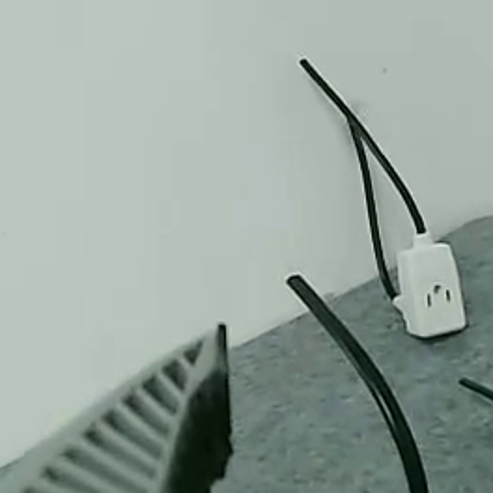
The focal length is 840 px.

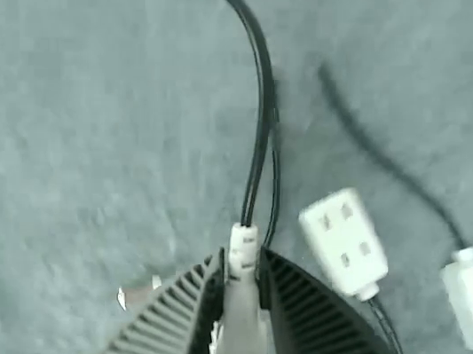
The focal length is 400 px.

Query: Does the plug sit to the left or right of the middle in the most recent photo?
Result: right
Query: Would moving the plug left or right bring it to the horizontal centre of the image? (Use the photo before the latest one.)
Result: left
